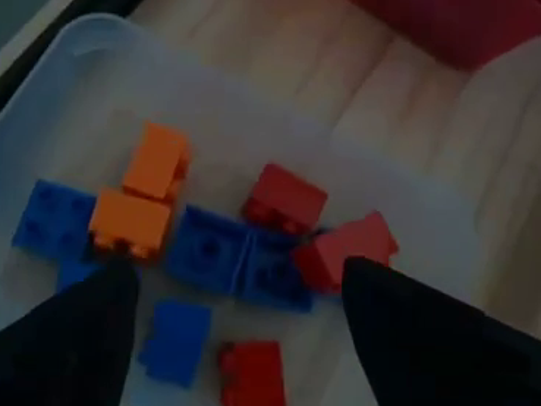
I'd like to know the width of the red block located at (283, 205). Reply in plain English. A grasp on the red block located at (283, 205) requires a jaw opening of about 3.1 cm.
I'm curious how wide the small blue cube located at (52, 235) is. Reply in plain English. From the image, the width of the small blue cube located at (52, 235) is estimated at 3.0 cm.
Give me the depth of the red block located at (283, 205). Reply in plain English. The red block located at (283, 205) appears at a camera distance of 21.0 cm.
